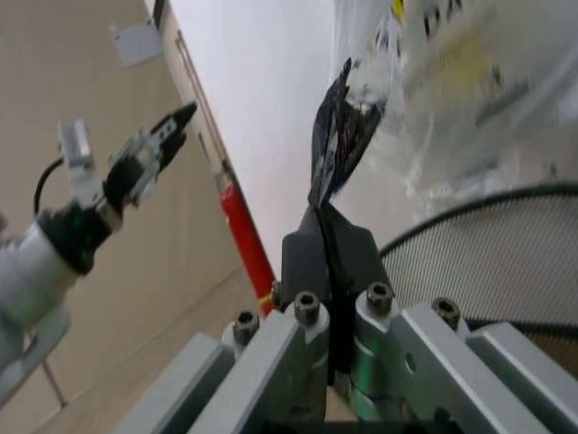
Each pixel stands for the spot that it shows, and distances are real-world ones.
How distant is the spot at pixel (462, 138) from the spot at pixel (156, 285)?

179.4 centimetres.

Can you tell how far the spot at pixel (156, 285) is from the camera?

182.4 centimetres.

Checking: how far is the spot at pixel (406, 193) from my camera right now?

54.2 centimetres.

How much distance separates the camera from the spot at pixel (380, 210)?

60.2 centimetres.

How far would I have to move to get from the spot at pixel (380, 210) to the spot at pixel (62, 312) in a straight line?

51.9 centimetres.

